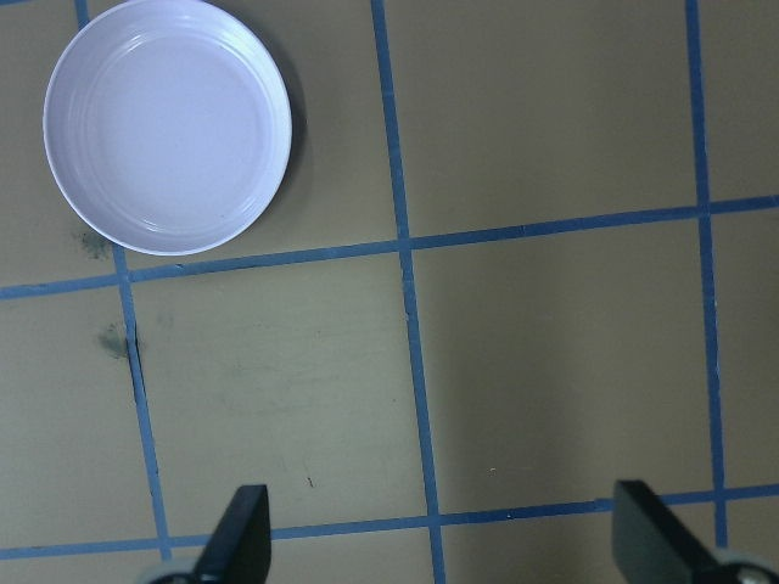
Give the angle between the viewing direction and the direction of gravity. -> 7°
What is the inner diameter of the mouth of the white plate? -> 186 mm
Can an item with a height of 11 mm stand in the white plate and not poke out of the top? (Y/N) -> Y
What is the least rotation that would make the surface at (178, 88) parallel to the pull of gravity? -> 89°
